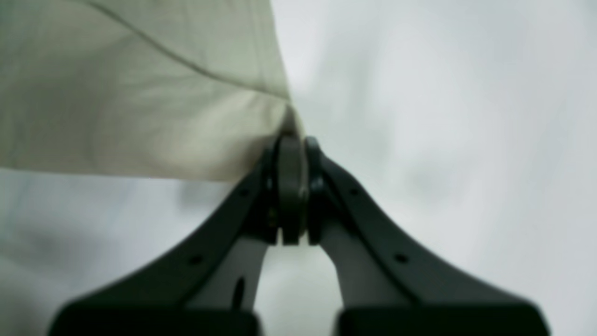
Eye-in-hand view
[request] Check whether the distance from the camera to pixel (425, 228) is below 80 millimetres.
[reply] no
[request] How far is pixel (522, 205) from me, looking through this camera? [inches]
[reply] 8 inches
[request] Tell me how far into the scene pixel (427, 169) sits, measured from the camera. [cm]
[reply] 20 centimetres
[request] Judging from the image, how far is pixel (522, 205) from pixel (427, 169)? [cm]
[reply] 9 centimetres
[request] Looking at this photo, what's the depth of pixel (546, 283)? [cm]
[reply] 21 centimetres
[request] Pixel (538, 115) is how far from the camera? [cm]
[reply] 21 centimetres
